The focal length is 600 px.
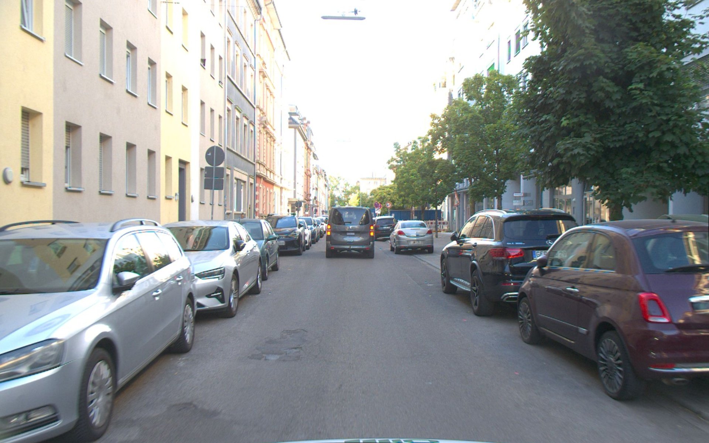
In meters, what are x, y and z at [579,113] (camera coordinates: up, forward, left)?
(2.11, 12.63, -4.65)

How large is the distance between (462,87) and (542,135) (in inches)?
468

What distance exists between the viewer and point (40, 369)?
373cm

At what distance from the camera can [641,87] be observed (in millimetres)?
13134

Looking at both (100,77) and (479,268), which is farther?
(100,77)

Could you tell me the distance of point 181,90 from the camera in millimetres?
22022

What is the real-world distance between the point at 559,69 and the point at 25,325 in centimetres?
1119

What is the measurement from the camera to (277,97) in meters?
54.6

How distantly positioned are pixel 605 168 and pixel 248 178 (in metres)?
27.9

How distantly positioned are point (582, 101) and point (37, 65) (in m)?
10.9

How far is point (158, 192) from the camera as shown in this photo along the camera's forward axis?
19.4m

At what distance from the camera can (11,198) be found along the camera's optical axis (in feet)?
35.7

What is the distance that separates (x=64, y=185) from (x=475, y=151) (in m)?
20.0

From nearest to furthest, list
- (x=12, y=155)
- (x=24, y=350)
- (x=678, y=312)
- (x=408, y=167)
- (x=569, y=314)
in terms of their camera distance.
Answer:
(x=24, y=350) < (x=678, y=312) < (x=569, y=314) < (x=12, y=155) < (x=408, y=167)

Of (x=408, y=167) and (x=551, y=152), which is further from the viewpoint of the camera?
(x=408, y=167)

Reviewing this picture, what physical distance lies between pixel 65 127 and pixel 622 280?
38.9ft

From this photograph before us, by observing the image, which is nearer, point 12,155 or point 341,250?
point 12,155

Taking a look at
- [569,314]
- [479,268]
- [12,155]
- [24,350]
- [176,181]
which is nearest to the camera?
[24,350]

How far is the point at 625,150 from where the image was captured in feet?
41.1

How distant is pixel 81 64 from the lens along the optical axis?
1371 cm

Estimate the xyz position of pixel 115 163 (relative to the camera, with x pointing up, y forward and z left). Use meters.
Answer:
(1.36, 15.74, 6.47)

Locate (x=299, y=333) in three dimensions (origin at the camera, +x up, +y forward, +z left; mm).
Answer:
(-1483, 8043, 821)

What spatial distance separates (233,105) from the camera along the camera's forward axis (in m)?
32.9
